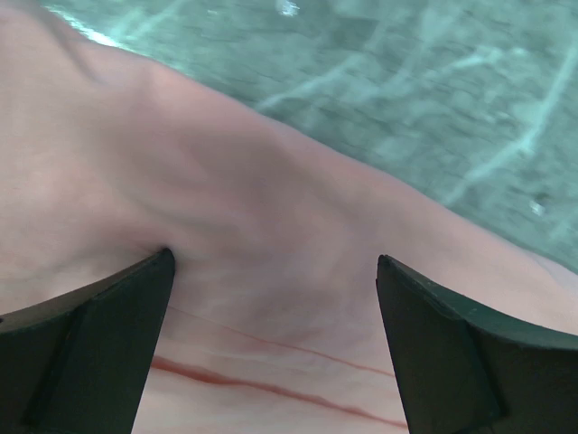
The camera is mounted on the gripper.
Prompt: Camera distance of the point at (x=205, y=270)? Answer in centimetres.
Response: Roughly 15.9cm.

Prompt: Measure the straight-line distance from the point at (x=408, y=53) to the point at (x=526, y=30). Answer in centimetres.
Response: Roughly 6.5cm.

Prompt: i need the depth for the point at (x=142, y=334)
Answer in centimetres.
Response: Roughly 11.9cm.

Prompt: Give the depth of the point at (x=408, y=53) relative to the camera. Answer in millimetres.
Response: Roughly 157mm.

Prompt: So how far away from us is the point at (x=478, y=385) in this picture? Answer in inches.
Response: Roughly 2.7in.

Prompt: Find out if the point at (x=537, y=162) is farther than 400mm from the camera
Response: No.

